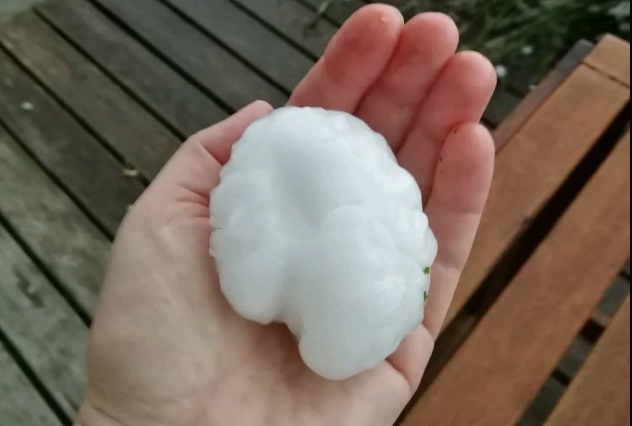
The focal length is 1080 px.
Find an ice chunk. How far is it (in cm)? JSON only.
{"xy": [322, 237], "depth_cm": 29.3}
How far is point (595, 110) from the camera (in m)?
0.433
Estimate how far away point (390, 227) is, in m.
0.296
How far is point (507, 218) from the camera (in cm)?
40.2
